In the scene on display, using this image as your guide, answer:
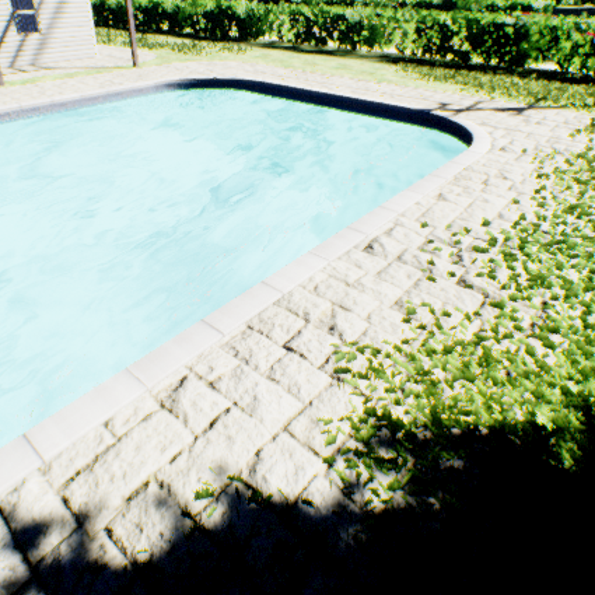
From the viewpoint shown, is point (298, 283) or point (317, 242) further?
point (317, 242)

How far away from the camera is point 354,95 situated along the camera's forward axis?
12.1 metres

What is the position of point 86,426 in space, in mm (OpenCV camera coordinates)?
(-1523, 906, 3226)

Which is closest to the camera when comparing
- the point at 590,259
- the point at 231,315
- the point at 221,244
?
the point at 231,315

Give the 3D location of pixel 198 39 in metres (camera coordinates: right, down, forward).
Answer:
(-5.43, -14.06, 22.52)

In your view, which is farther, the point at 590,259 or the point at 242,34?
the point at 242,34

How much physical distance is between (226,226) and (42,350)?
18.6 ft

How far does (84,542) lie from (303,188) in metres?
12.7

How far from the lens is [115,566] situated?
8.55 feet

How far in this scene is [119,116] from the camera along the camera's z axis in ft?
41.5

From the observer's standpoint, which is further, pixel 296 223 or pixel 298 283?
pixel 296 223

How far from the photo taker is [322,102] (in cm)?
1258

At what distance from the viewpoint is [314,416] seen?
3.50 m

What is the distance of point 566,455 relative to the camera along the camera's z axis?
3.34 m

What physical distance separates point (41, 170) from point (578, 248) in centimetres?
1232

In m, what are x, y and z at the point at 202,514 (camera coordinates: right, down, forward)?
(-0.59, 1.30, 2.87)

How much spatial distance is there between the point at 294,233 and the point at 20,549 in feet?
31.5

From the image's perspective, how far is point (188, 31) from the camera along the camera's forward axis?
25.1 metres

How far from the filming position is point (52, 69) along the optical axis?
1456 centimetres

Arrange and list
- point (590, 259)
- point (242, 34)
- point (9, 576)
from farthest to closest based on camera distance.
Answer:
point (242, 34) → point (590, 259) → point (9, 576)

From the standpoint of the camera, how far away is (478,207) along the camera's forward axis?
656cm

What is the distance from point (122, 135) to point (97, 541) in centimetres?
1287

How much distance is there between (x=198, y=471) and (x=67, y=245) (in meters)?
8.78
